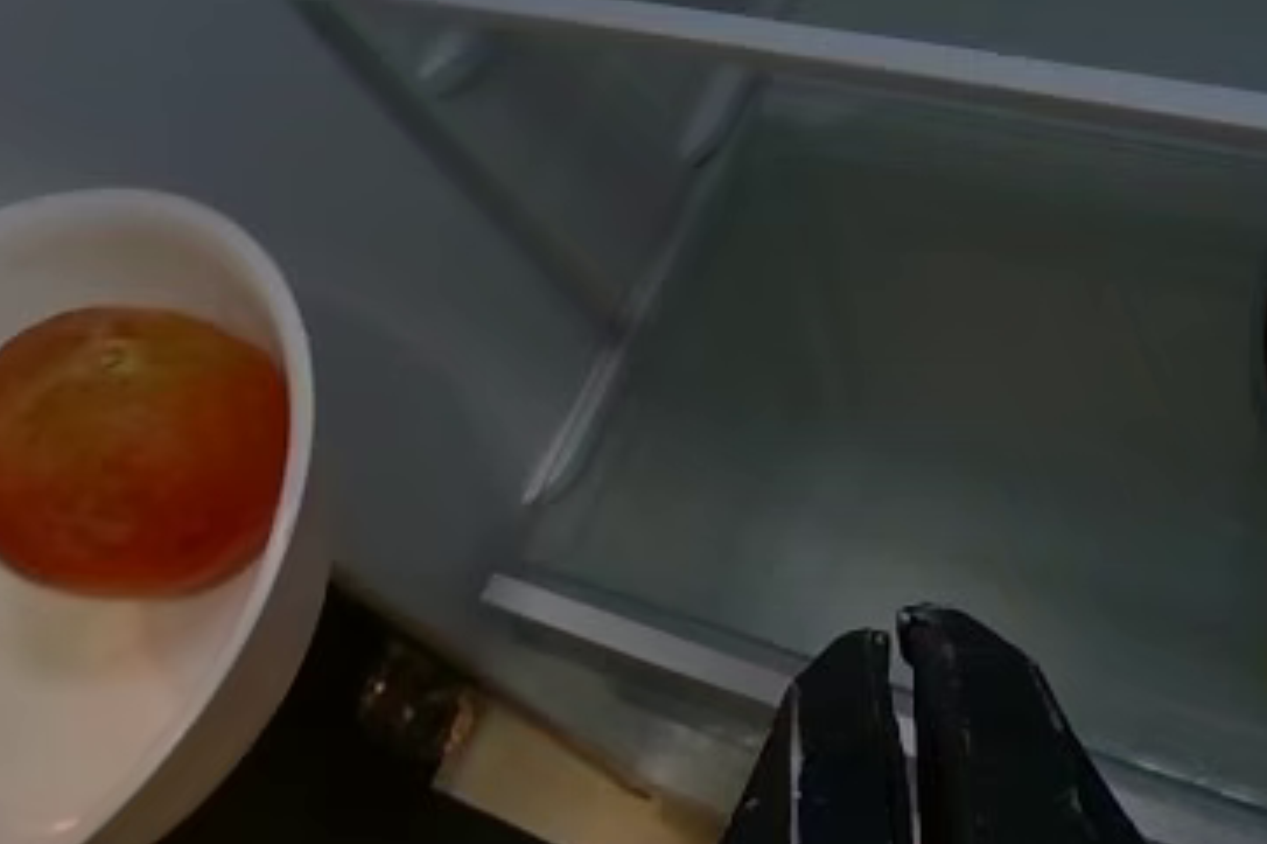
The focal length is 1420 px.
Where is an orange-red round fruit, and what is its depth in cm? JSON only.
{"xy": [124, 432], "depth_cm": 27.7}
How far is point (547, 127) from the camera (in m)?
0.501
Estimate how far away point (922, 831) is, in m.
0.085
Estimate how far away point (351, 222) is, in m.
0.433
